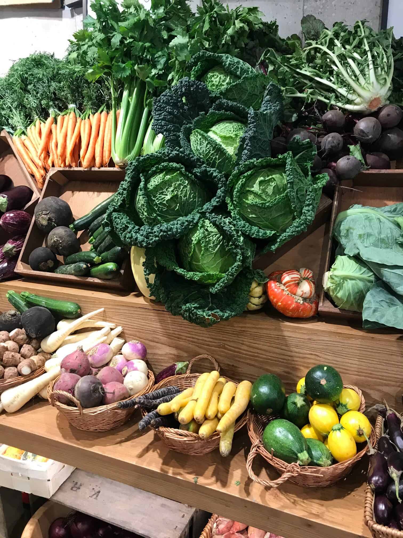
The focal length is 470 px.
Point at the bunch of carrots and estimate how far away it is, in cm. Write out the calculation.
Position in the image: (65, 142)
Edge pixels: (18, 153), (111, 130)
Apparent size = √((111 - 18)² + (153 - 130)²) = 96 px
Physical size ≈ 32.3 cm
Depth = focal length · physical size / apparent size = 470 · 32.3 / 96 = 158.1 cm
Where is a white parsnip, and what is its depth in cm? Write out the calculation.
Position in the image: (65, 332)
Edge pixels: (42, 348), (104, 308)
Apparent size = √((104 - 42)² + (348 - 308)²) = 74 px
Physical size ≈ 20.1 cm
Depth = focal length · physical size / apparent size = 470 · 20.1 / 74 = 127.7 cm
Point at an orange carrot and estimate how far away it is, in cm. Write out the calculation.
Position in the image: (100, 140)
Edge pixels: (96, 167), (105, 110)
Apparent size = √((105 - 96)² + (167 - 110)²) = 58 px
Physical size ≈ 18.4 cm
Depth = focal length · physical size / apparent size = 470 · 18.4 / 58 = 149.1 cm
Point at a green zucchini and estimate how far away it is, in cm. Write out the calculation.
Position in the image: (53, 304)
Edge pixels: (21, 295), (80, 312)
Apparent size = √((80 - 21)² + (312 - 295)²) = 61 px
Physical size ≈ 17.4 cm
Depth = focal length · physical size / apparent size = 470 · 17.4 / 61 = 134.1 cm
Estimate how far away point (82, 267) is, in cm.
133.0
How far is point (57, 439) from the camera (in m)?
1.109
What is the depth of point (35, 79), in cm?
176.7
